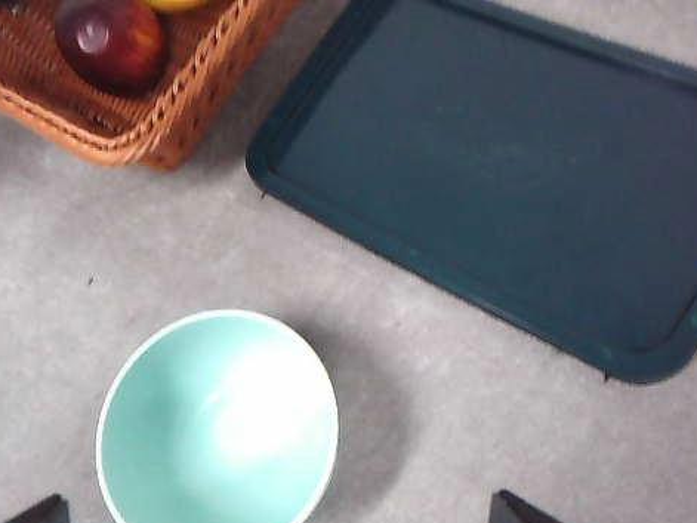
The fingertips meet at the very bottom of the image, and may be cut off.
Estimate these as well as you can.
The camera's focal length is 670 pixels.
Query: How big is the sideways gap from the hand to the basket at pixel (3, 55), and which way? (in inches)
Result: Left: 7.4 in
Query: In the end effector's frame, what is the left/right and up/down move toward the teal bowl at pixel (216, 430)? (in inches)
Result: Left: 1.4 in, then down: 4.0 in
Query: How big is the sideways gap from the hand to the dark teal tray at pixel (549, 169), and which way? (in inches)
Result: Right: 5.7 in
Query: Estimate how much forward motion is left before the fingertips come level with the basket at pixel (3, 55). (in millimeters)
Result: 395 mm
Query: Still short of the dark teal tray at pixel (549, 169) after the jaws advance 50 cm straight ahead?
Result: No
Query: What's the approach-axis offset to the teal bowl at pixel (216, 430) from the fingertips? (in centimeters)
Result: 22.6 cm
